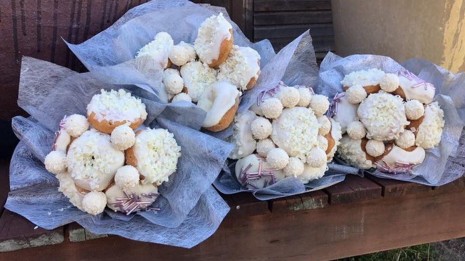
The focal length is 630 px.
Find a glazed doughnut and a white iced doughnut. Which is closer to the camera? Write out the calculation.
Glazed doughnut: pixel (115, 111), depth ≈ 86.4 cm
White iced doughnut: pixel (382, 116), depth ≈ 97.3 cm
Compare the depths: 86.4 < 97.3
Closer to the camera: glazed doughnut
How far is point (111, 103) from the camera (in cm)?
87.1
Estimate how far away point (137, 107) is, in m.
0.882
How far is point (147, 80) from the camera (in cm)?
90.9
